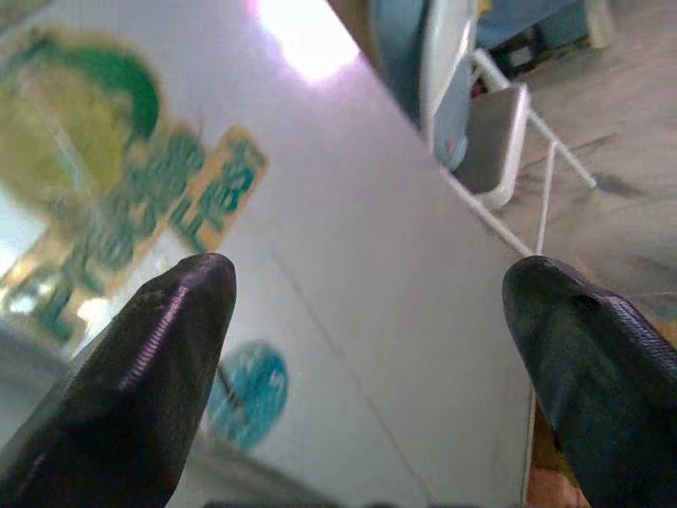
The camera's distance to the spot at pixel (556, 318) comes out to 8.0 centimeters.
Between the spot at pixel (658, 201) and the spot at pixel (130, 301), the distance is 124.0 centimeters.
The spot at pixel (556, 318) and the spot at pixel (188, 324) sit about 6.7 centimeters from each other.
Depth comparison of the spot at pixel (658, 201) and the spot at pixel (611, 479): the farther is the spot at pixel (658, 201).
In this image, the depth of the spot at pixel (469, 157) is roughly 91.8 centimeters.
